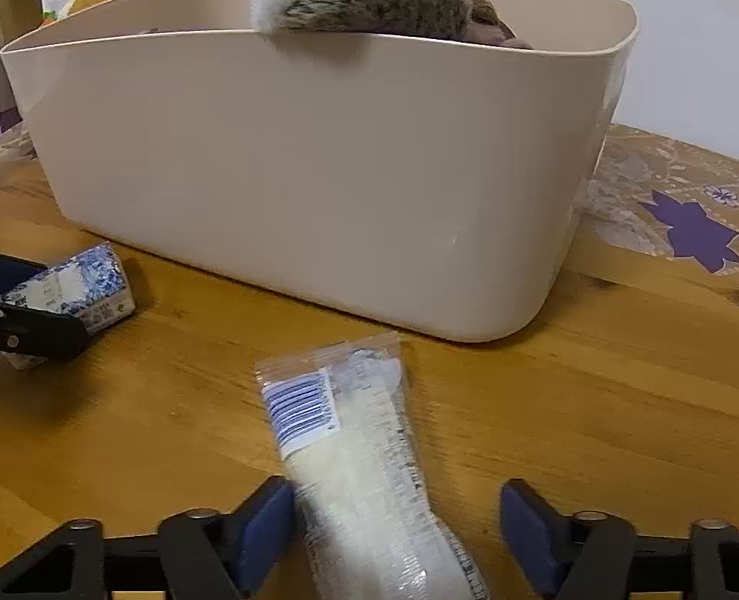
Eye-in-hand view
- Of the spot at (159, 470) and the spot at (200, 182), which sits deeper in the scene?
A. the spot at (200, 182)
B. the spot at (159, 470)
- A
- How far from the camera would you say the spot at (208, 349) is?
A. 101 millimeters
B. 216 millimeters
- B
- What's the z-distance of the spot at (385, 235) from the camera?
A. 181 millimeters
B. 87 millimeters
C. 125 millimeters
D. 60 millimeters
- A
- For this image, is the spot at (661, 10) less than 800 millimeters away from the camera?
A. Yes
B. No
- A
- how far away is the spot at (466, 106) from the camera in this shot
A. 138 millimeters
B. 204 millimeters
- A
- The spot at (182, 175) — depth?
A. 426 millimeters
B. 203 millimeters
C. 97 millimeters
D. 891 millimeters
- B
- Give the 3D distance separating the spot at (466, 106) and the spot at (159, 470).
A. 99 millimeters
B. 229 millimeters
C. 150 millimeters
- C
